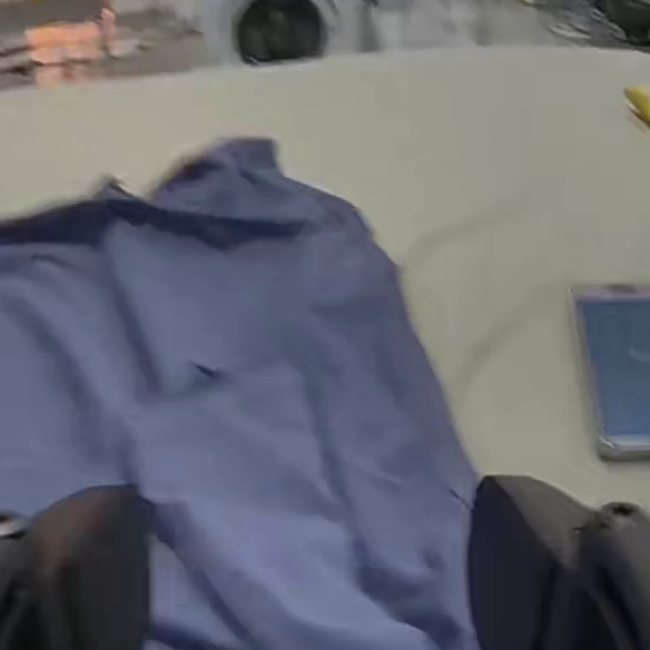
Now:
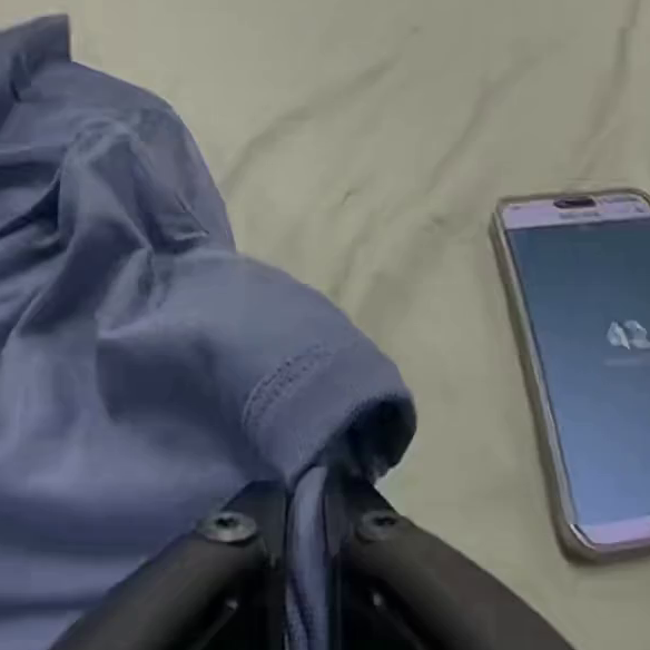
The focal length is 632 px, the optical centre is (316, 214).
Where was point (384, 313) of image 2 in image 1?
[499, 342]
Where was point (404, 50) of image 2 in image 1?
[522, 196]
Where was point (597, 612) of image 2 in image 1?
[611, 486]
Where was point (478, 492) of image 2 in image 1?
[546, 421]
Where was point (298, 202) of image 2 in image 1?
[450, 279]
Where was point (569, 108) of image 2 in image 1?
[630, 238]
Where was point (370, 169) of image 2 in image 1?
[495, 265]
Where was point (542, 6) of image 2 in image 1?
[624, 169]
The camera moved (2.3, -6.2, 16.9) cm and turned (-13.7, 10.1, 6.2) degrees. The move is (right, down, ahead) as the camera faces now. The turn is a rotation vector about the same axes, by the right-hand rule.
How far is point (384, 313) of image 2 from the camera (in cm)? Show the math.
Same point in image 1: (499, 342)
Lens distortion: small
Corrected for the turn = (499, 342) rotated by (13.7, -10.1, -6.2) degrees = (385, 174)
Disparity in y = 174 − 313 = -139 px
Pixels from centre = 174 − 214 = -40 px
Depth = (focal length × move down − pixels from centre × move ahead) / disparity = (632 × (-6.2) − (-40) × 16.9) / (-139) = (-3918.4 − (-676)) / (-139) = -3242.4 / (-139) = 23.3 cm
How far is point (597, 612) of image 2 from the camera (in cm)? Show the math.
Same point in image 1: (611, 486)
Lens distortion: too large to triangulate
Depth ≈ 13.8 cm
